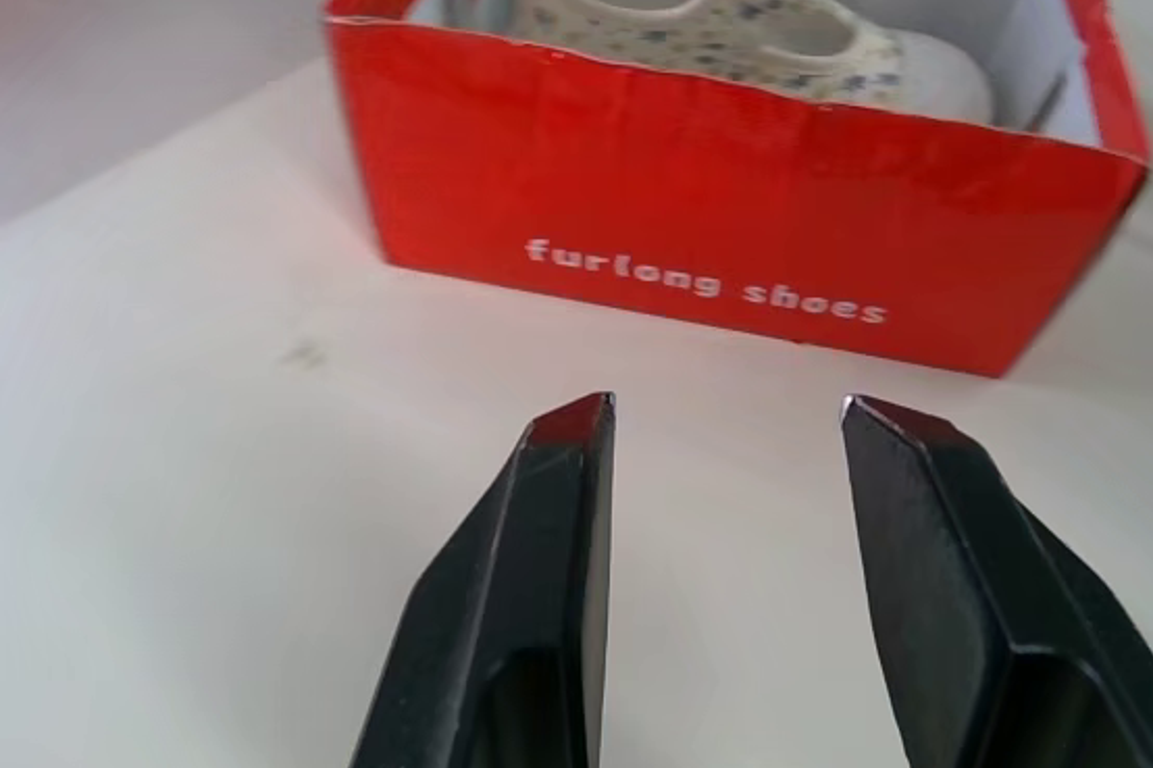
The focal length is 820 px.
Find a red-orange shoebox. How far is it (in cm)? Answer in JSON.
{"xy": [529, 167], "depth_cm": 21.4}
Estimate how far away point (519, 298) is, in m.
0.249
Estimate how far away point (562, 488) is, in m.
0.072
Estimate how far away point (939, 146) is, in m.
0.190
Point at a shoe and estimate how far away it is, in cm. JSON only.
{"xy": [741, 15], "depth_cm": 26.6}
